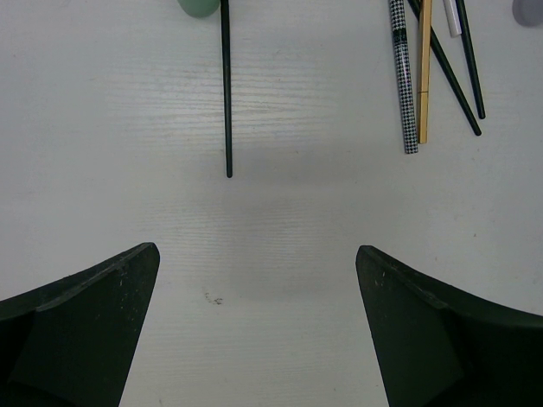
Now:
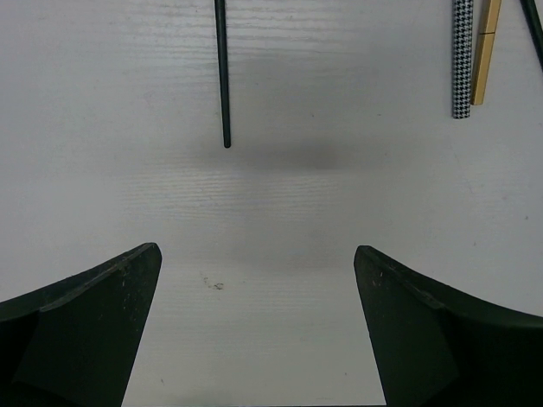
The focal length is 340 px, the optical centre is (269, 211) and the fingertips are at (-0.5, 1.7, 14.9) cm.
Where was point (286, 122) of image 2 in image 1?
[276, 157]
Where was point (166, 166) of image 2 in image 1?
[178, 192]
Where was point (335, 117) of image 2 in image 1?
[315, 153]
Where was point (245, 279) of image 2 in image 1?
[243, 294]
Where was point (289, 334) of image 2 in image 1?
[282, 350]
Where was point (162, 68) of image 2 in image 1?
[181, 116]
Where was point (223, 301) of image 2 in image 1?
[222, 315]
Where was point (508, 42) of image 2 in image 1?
[439, 98]
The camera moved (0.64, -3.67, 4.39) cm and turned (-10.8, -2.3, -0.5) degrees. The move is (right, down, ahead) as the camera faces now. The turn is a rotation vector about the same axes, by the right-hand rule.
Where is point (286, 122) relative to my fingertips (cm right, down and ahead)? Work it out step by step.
Match in image 1: (276, 157)
Lens distortion: small
Corrected for the turn = (276, 157) rotated by (10.8, 2.3, 0.5) degrees = (291, 88)
Shift in y = 88 - 122 = -34 px
Pixels from centre = 88 - 211 = -123 px
Depth = (focal length × move down - pixels from centre × move ahead) / shift = (340 × (-3.67) - (-123) × 4.39) / (-34) = (-1247.8 - (-539.97)) / (-34) = -707.83 / (-34) = 20.8 cm
Right of the camera = (x - centre x) × depth / focal length = (286 - 269) × 20.8 / 340 = 1.0 cm
Down from the camera = (y - centre y) × depth / focal length = (122 - 211) × 20.8 / 340 = -5.4 cm
Offset = (right, down, depth) - fingertips = (1.0, -5.4, 20.8) - (-0.5, 1.7, 14.9) = (1.5, -7.1, 5.9) cm
Between the fingers? no
